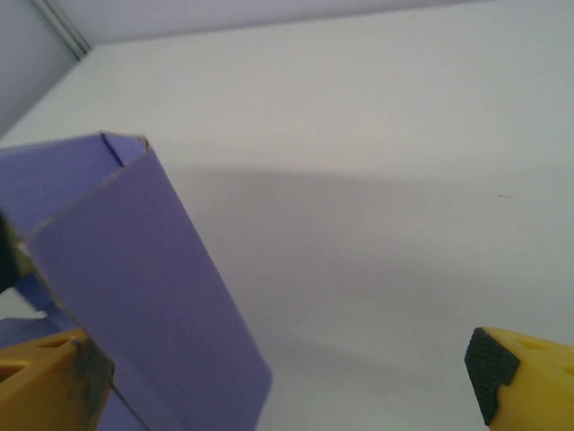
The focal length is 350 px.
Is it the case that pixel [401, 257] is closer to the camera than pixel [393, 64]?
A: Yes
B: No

A

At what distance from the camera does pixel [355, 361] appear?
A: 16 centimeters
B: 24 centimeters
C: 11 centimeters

B

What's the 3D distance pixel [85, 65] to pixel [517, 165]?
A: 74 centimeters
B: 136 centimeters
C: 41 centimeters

A

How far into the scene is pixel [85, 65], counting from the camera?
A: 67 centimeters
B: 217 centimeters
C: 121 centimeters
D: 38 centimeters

A

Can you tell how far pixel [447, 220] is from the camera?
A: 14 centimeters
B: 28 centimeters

B

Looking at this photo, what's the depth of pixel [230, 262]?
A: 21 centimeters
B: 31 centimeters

B

